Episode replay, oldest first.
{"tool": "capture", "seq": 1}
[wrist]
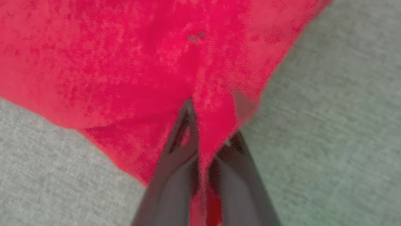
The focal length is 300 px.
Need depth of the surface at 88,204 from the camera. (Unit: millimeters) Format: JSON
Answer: {"result_mm": 112}
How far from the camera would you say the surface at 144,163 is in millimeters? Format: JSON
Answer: {"result_mm": 104}
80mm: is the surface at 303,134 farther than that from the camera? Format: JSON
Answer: {"result": true}
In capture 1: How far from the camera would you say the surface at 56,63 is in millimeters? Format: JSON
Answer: {"result_mm": 102}
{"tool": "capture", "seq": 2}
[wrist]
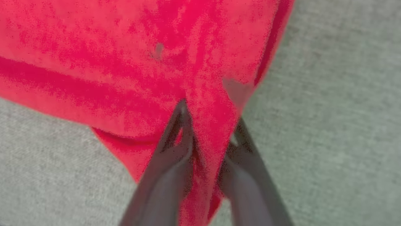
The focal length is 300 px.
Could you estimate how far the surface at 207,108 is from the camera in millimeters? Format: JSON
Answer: {"result_mm": 91}
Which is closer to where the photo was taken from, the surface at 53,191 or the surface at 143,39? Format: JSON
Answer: {"result": "surface at 143,39"}
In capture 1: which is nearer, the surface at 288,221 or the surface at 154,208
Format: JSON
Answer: {"result": "surface at 154,208"}
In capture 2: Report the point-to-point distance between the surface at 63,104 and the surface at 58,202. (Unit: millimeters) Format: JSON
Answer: {"result_mm": 45}
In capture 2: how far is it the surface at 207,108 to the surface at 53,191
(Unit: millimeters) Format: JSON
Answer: {"result_mm": 81}
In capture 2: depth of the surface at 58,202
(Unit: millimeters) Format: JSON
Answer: {"result_mm": 129}
